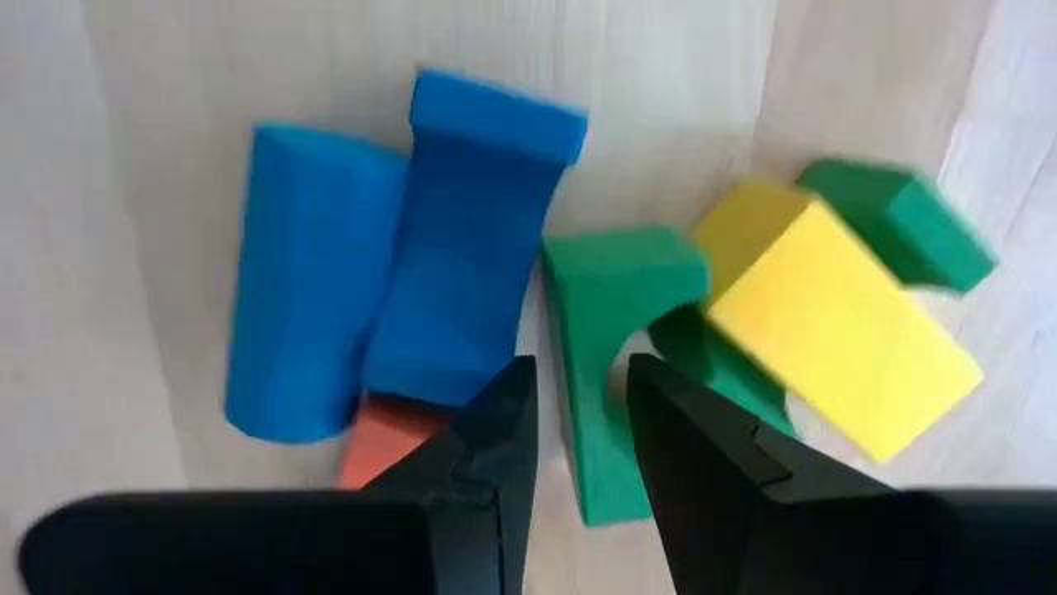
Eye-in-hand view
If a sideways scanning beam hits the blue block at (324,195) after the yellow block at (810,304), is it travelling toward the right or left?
Left.
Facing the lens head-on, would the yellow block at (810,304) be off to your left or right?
Left.
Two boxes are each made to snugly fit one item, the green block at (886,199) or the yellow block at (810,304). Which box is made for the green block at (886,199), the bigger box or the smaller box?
The smaller box.
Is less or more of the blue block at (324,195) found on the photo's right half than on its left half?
Less.
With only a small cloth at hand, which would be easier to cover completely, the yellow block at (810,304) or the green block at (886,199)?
The green block.
